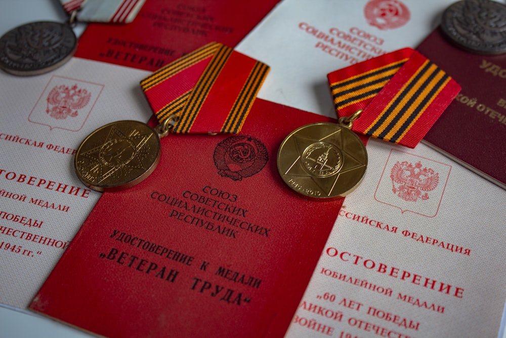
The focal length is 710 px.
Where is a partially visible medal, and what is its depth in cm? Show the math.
Location: (175, 112)
Endpoints: (80, 178), (253, 59)
Size in the image = sqrt((253 - 80)**2 + (178 - 59)**2) = 210 px
Real size ~ 7.6 cm
Distance = focal length * real size / size in the image = 710 * 7.6 / 210 = 25.7 cm
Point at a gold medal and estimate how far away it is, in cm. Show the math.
Location: (118, 155)
Endpoints: (77, 173), (167, 132)
Size in the image = sqrt((167 - 77)**2 + (173 - 132)**2) = 99 px
Real size ~ 3.5 cm
Distance = focal length * real size / size in the image = 710 * 3.5 / 99 = 25.1 cm
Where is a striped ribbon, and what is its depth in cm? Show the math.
Location: (393, 96)
Endpoints: (332, 95), (455, 96)
Size in the image = sqrt((455 - 332)**2 + (96 - 95)**2) = 123 px
Real size ~ 4.5 cm
Distance = focal length * real size / size in the image = 710 * 4.5 / 123 = 26.0 cm
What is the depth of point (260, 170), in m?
0.248
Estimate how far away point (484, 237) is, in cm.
23.6
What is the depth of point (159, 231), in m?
0.238
